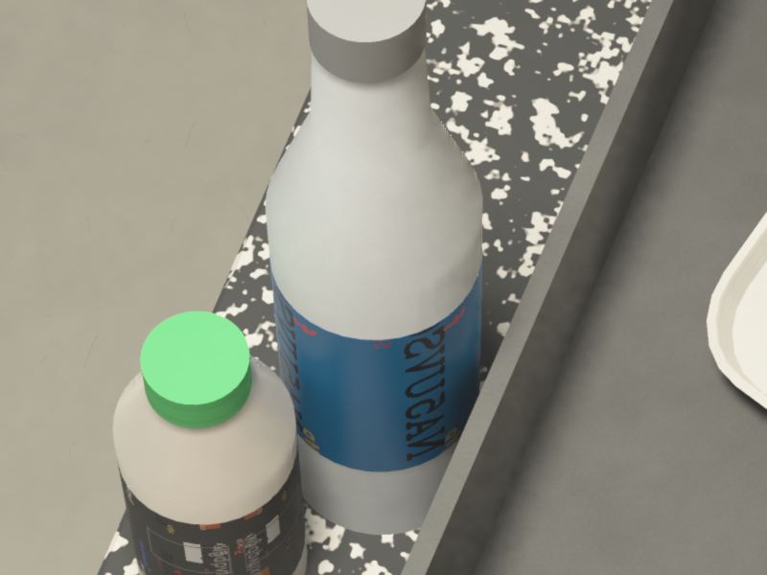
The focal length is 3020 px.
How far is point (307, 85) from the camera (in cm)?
215.0
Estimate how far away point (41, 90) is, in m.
2.15
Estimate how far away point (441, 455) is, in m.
0.90
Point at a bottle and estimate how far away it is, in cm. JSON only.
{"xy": [209, 456], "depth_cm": 83.8}
